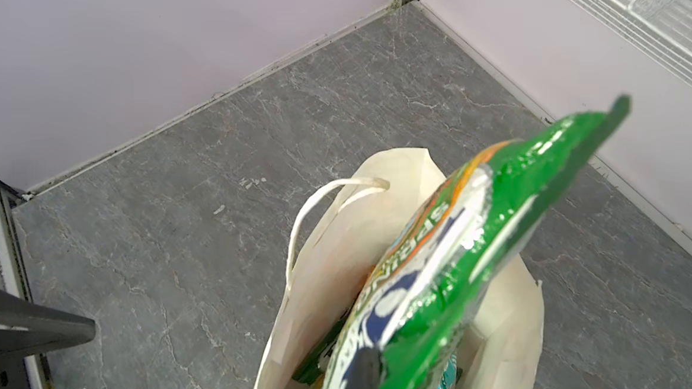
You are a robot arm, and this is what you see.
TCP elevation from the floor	40.4 cm
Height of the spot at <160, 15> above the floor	13.4 cm
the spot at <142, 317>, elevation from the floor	0.0 cm
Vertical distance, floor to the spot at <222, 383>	0.0 cm
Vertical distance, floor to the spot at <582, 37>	12.9 cm
